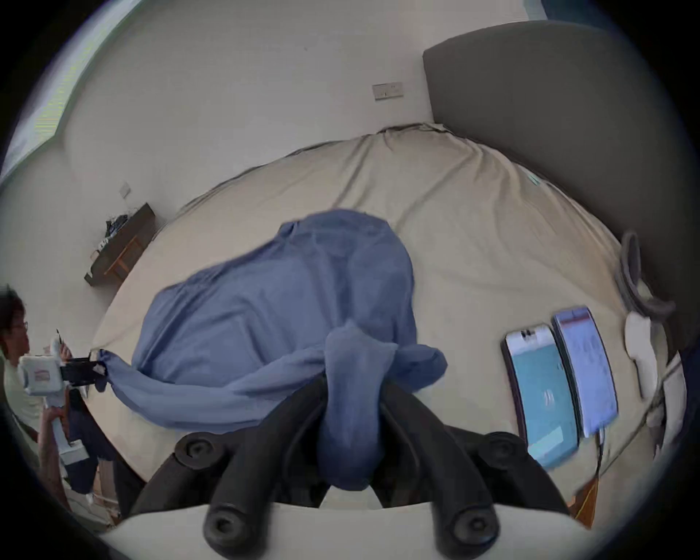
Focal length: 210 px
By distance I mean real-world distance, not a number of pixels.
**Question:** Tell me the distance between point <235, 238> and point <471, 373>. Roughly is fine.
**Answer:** Approximately 59 cm.

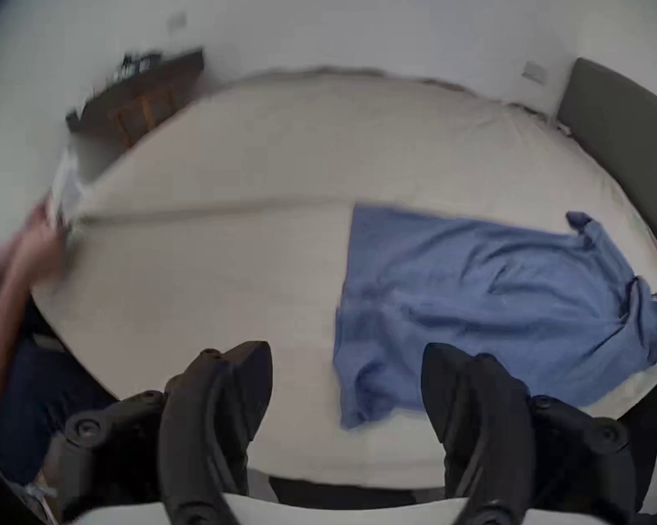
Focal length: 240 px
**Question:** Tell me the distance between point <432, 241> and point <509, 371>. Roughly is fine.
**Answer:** Approximately 20 cm.

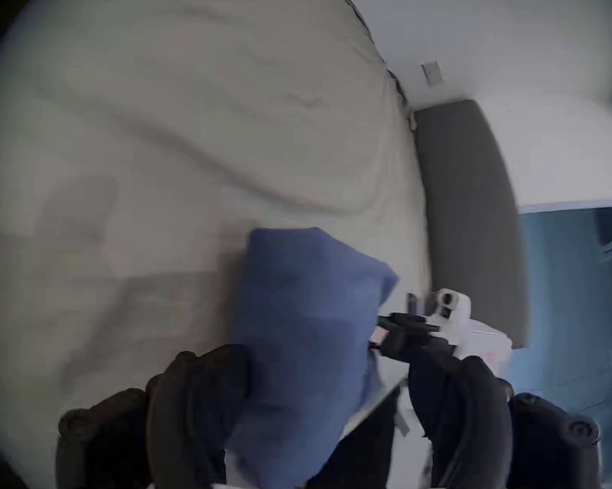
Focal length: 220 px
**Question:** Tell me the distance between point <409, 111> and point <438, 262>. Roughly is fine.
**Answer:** Approximately 101 cm.

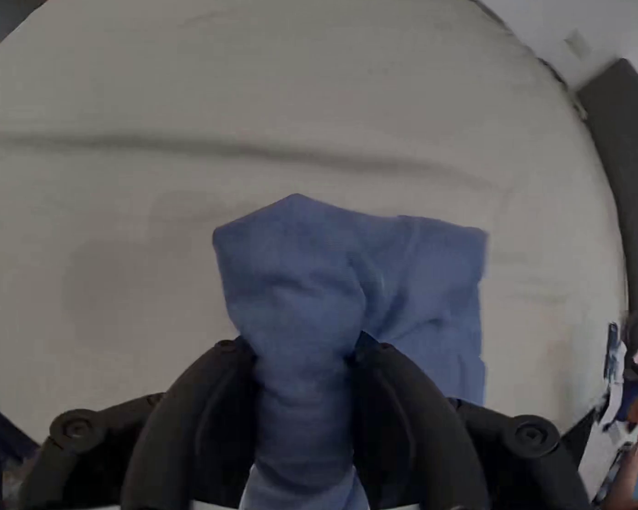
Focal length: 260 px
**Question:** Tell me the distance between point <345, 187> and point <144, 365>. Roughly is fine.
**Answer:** Approximately 22 cm.

